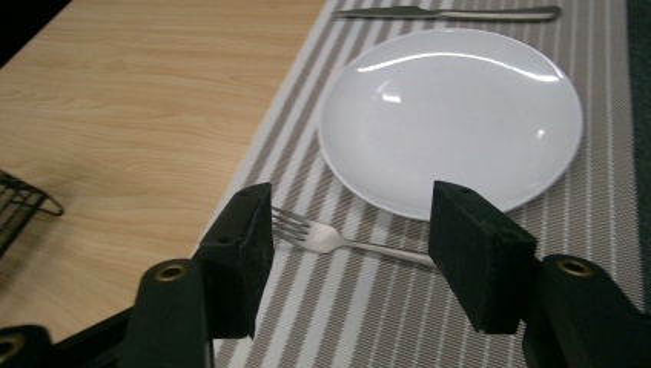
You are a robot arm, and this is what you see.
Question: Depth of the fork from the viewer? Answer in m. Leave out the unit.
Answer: 0.255

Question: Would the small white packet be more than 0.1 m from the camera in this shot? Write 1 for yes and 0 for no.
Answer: Can't see any small white packet

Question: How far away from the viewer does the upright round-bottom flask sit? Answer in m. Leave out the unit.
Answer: Not in frame

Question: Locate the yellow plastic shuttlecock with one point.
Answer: Not found

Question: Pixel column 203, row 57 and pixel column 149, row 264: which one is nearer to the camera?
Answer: pixel column 149, row 264

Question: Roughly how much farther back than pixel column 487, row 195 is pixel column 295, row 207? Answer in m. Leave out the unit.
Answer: 0.038

